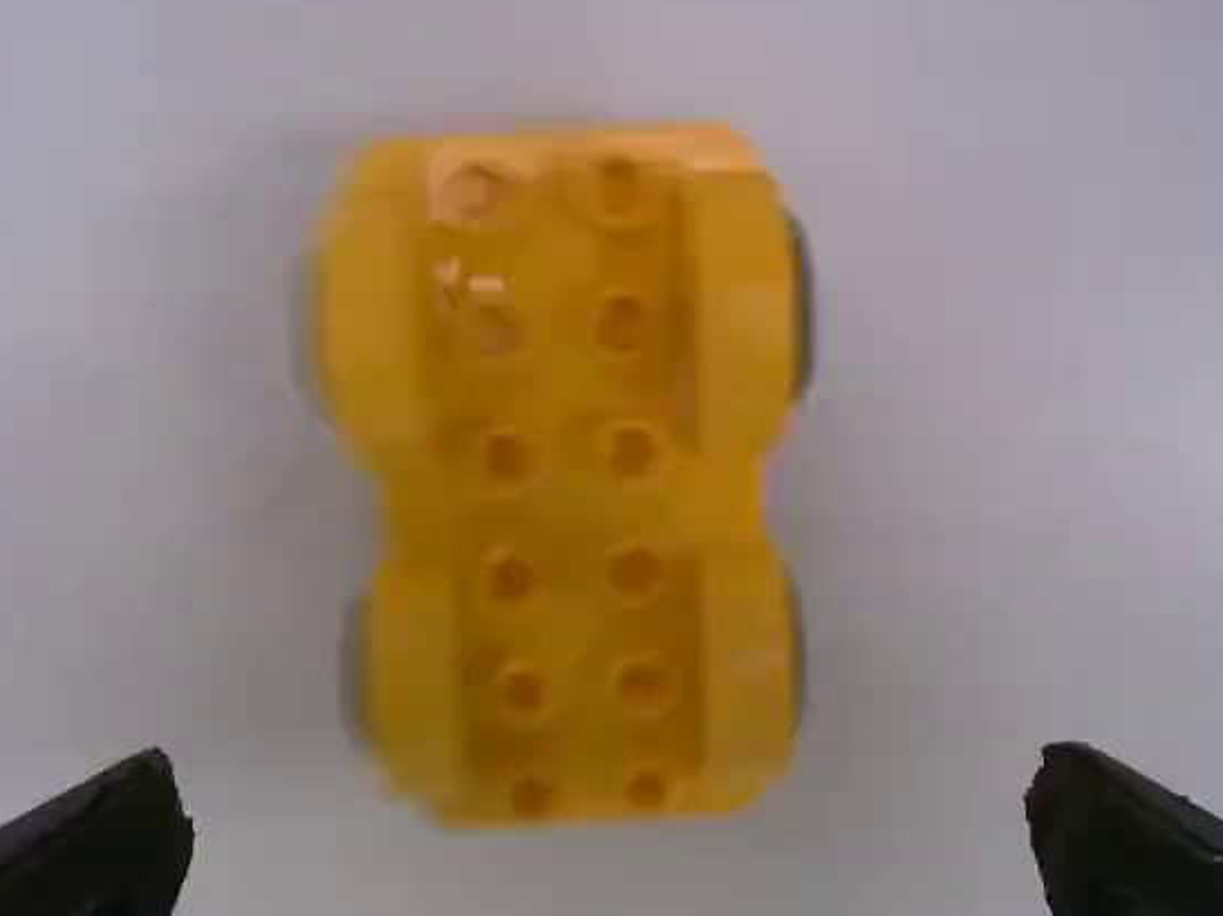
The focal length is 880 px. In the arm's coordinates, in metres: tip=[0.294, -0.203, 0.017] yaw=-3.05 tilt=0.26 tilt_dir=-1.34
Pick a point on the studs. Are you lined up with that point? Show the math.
Studs: pixel (632, 572)
Spot straight below the gripper: (616, 695)
Gap right in the image ≈ 0.003 m
Gap up in the image ≈ 0.018 m
Image right, in the arm's axes = (cos(yaw), sin(yaw)) = (cos(-3.05), sin(-3.05)) = (-0.996, -0.091)
Image up, in the arm's axes = (-sin(yaw), cos(yaw)) = (0.091, -0.996)
Move = gap right × image right + gap up × image up = 0.003 × (-0.996, -0.091) + 0.018 × (0.091, -0.996) = (-0.001, -0.018) m
Goal = tip + move = (0.294, -0.203) + (-0.001, -0.018) = (0.293, -0.221) m
Distance to move = √((-0.001)² + (-0.018)²) = 0.018 m
Lined up (within 0.02 m)? 0.018 < 0.02, so yes
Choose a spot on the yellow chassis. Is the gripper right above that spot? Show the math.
Yellow chassis: pixel (567, 496)
Spot straight below the gripper: (616, 695)
Gap right in the image ≈ -0.006 m
Gap up in the image ≈ 0.028 m
Image right, in the arm's axes = (cos(yaw), sin(yaw)) = (cos(-3.05), sin(-3.05)) = (-0.996, -0.091)
Image up, in the arm's axes = (-sin(yaw), cos(yaw)) = (0.091, -0.996)
Move = gap right × image right + gap up × image up = -0.006 × (-0.996, -0.091) + 0.028 × (0.091, -0.996) = (0.009, -0.027) m
Goal = tip + move = (0.294, -0.203) + (0.009, -0.027) = (0.303, -0.230) m
Distance to move = √(0.009² + (-0.027)²) = 0.028 m
Lined up (within 0.02 m)? 0.028 ≥ 0.02, so no
